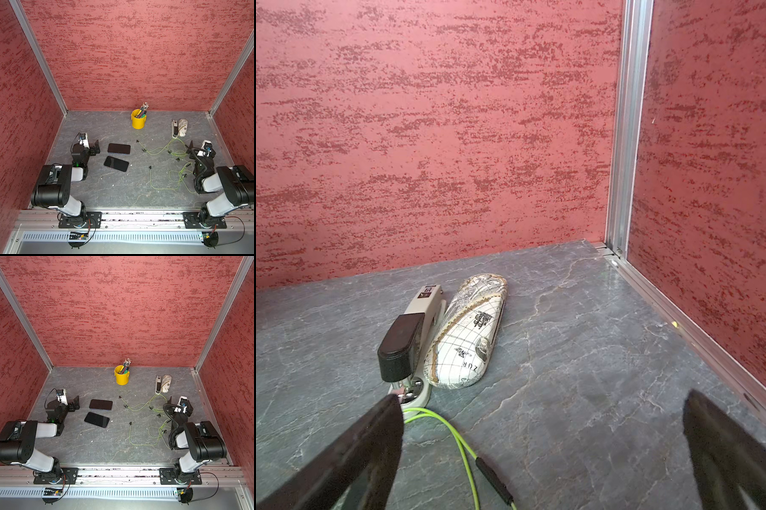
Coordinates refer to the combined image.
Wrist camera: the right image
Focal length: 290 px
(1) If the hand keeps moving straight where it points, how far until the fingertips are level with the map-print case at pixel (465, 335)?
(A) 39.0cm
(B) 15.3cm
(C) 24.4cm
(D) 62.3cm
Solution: B
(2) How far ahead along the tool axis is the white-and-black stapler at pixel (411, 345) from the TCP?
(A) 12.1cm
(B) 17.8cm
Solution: A
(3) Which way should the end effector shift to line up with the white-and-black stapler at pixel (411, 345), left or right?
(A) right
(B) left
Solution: B
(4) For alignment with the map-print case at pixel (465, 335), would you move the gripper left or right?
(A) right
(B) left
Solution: B
